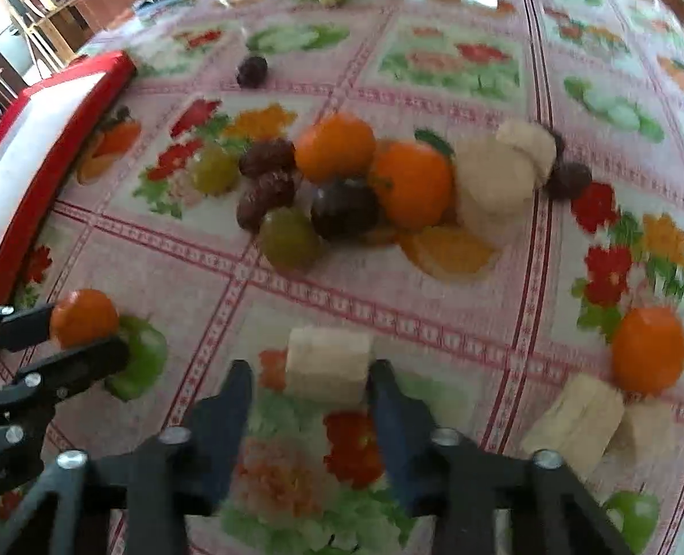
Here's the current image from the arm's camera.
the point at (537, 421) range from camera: 10.1 centimeters
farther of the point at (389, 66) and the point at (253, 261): the point at (389, 66)
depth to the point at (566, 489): 5.7 centimeters
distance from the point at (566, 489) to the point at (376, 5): 33.1 centimeters
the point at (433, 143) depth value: 16.7 centimeters
